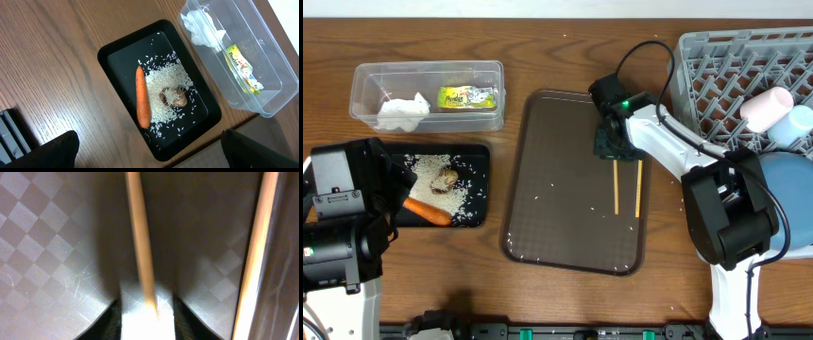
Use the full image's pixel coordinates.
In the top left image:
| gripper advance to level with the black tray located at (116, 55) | 271 millimeters |
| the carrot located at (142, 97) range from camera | 331 millimeters |
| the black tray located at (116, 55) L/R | Left |
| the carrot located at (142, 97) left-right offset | 18 millimeters to the left |
